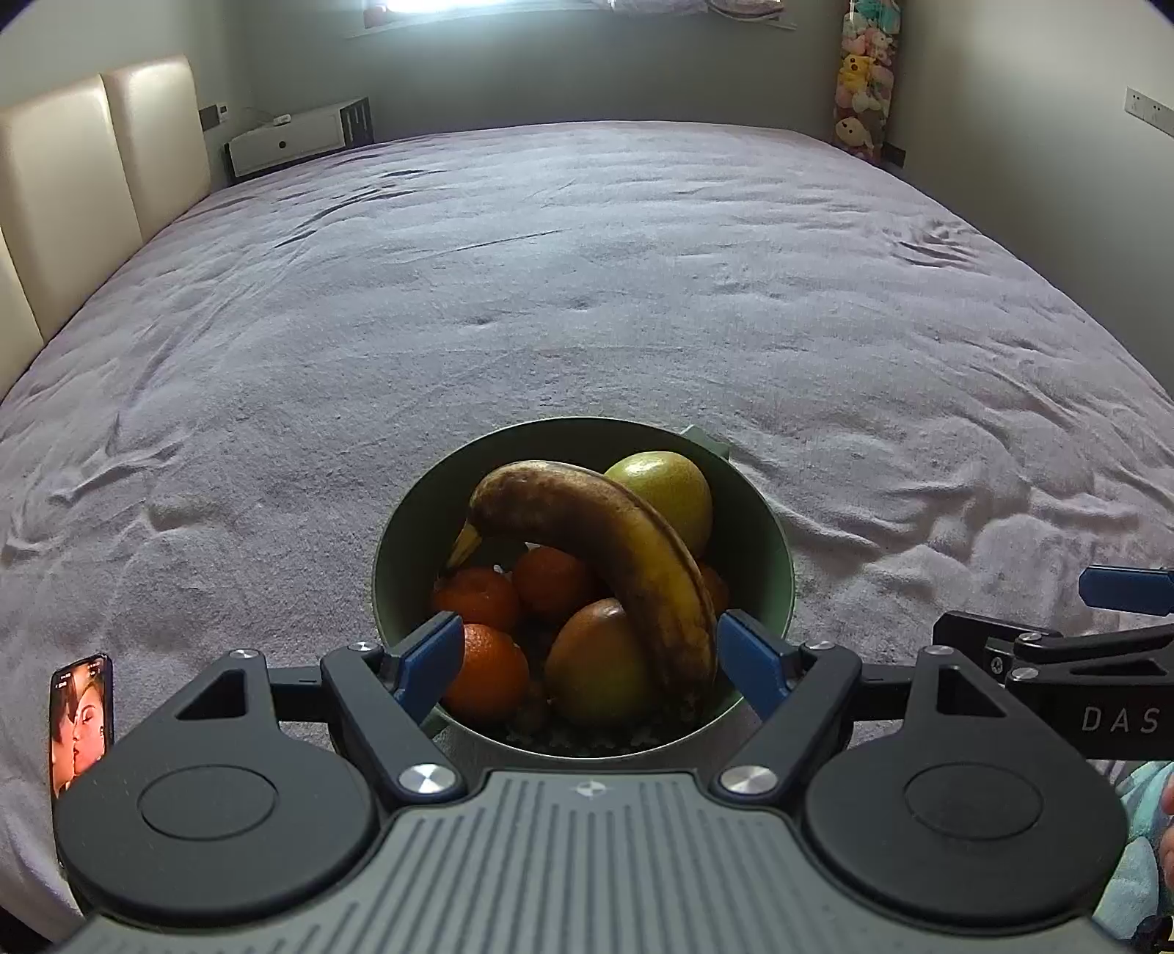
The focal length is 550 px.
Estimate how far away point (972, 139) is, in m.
1.408
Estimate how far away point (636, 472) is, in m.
0.272
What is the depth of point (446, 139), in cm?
124.1
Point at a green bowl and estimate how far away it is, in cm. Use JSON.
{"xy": [748, 551], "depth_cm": 27.6}
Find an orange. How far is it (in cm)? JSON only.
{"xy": [478, 594], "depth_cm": 27.0}
